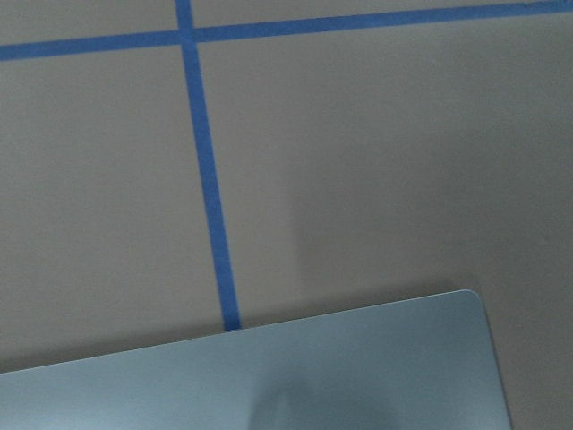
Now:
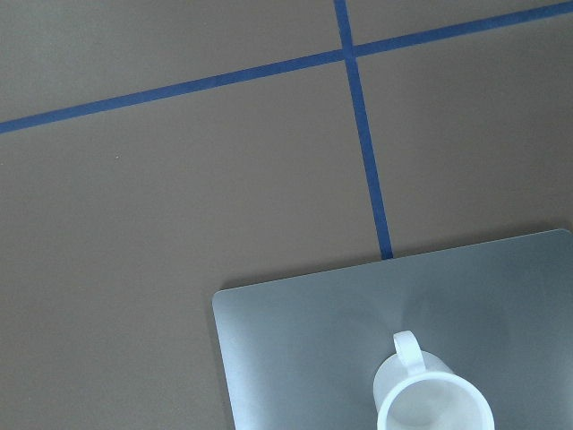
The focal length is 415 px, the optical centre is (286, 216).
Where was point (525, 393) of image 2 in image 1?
out of view
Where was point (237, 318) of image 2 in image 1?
out of view
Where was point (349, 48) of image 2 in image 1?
[188, 30]
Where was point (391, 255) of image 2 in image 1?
[239, 324]
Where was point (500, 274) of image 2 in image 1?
[388, 353]
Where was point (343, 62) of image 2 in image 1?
[179, 46]
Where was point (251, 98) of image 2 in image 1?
[38, 85]
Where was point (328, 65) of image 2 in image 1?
[157, 50]
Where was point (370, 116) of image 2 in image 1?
[214, 123]
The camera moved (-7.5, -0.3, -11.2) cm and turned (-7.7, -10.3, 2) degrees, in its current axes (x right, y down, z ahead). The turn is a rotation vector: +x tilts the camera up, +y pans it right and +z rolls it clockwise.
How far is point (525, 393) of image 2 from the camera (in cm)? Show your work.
Match in image 1: out of view, so can't triangulate
Depth by eye ≈ 34.7 cm
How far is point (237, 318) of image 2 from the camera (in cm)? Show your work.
Match in image 1: out of view, so can't triangulate
Depth by eye ≈ 36.9 cm
